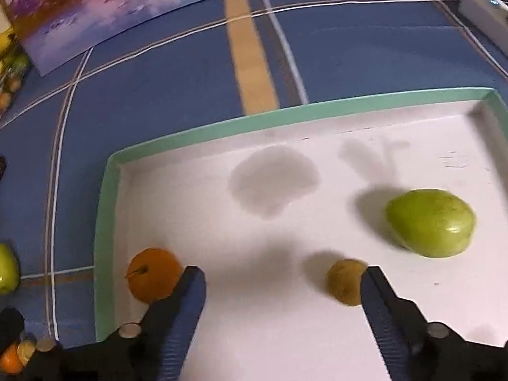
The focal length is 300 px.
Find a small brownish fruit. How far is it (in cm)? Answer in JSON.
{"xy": [345, 280], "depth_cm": 14.7}
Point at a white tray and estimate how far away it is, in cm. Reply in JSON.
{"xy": [283, 116], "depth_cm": 18.7}
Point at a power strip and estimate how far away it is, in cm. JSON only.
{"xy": [507, 30], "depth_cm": 20.3}
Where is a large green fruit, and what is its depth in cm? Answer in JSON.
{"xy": [430, 223], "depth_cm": 13.9}
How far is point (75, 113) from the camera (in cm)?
25.3
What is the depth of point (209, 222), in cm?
18.9
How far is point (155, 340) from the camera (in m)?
0.071
